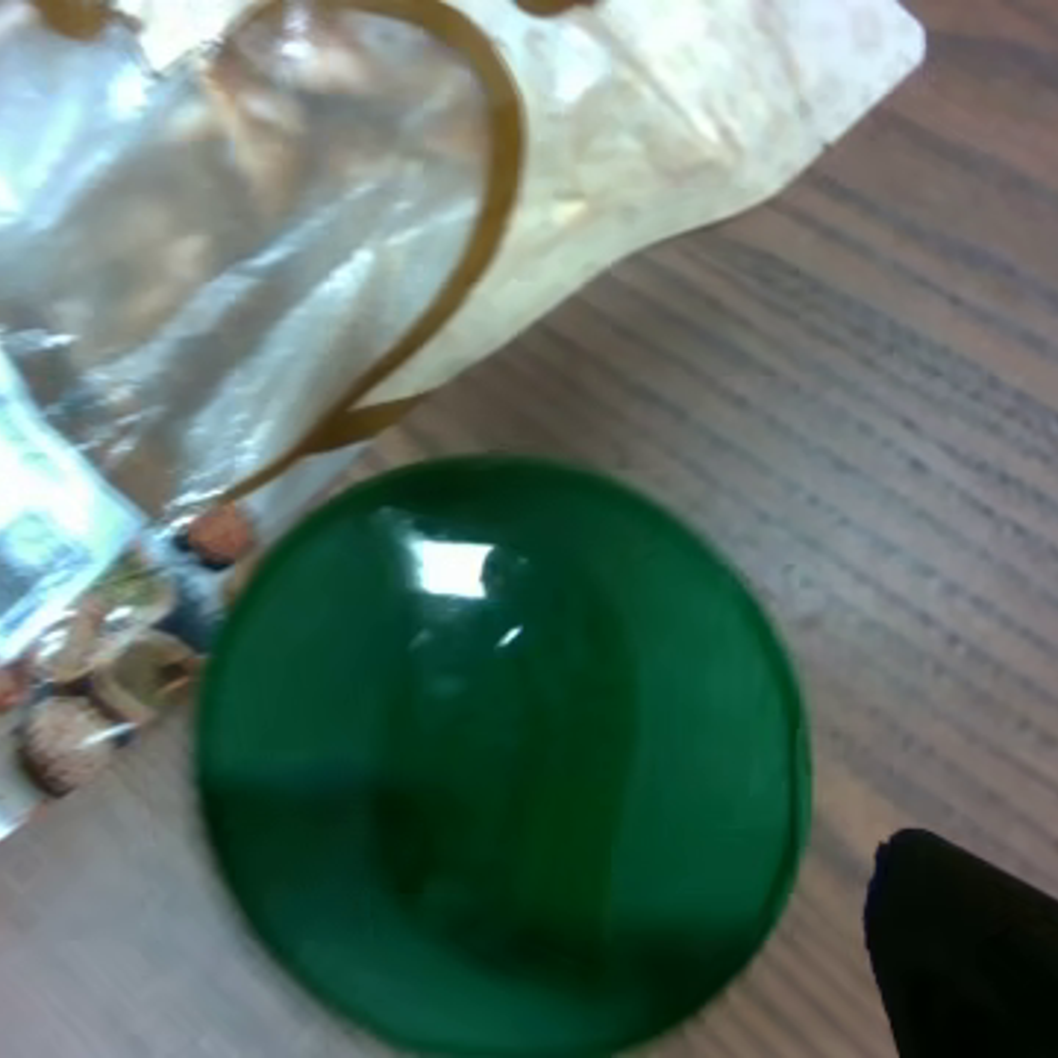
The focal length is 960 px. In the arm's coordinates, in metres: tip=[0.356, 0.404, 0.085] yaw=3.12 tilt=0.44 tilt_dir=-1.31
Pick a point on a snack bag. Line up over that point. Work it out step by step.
Snack bag: pixel (42, 260)
Spot straight below the gripper: (421, 849)
Error right in the picture ≈ -0.079 m
Error up in the picture ≈ 0.082 m
Picture right, in the arm's axes = (cos(yaw), sin(yaw)) = (cos(3.12), sin(3.12)) = (-1.000, 0.022)
Picture up, in the arm's axes = (-sin(yaw), cos(yaw)) = (-0.022, -1.000)
Move = error right * picture right + error up * picture up = -0.079 * (-1.000, 0.022) + 0.082 * (-0.022, -1.000) = (0.077, -0.084) m
Target = tip + move = (0.356, 0.404) + (0.077, -0.084) = (0.433, 0.320) m
Length of the move = sqrt(0.077^2 + (-0.084)^2) = 0.114 m
Already lined up (within 0.02 m)? 0.114 >= 0.02, so no
